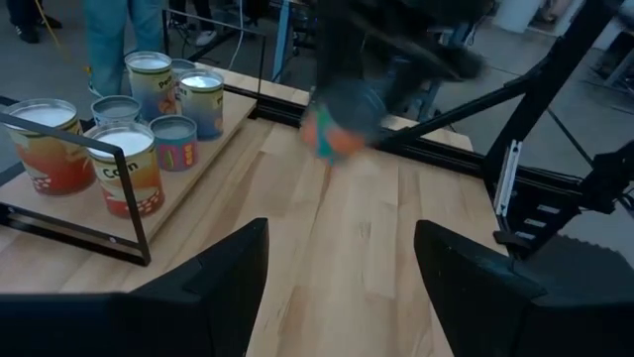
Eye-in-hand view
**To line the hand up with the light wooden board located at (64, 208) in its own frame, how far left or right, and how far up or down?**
Left 32.6 centimetres and down 11.0 centimetres.

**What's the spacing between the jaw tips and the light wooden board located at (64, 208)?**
About 43.1 centimetres.

